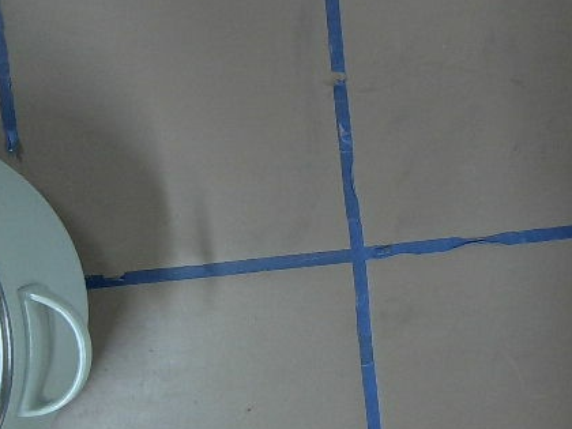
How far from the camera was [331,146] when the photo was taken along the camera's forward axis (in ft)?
1.523

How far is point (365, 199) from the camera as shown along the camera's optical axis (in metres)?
0.465

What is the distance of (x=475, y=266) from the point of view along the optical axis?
46.4cm

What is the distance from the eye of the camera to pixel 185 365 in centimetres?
47.7

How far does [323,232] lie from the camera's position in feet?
1.534

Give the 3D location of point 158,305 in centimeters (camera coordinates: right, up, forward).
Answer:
(-9.5, -6.8, 47.5)

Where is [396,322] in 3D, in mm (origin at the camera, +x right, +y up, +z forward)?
(83, -80, 469)

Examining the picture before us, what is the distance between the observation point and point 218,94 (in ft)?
1.528

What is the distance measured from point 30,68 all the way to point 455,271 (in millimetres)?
344

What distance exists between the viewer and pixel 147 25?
0.466 m

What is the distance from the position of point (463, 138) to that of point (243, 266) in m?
0.188

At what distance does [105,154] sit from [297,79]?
15.1 cm

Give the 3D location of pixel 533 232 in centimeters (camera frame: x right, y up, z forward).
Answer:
(18.3, -1.3, 46.1)

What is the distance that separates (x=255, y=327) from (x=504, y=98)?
24.9 cm

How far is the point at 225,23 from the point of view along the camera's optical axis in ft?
1.520

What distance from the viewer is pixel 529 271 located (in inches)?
18.22

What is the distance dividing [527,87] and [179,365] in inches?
12.96

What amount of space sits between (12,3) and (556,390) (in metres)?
0.491
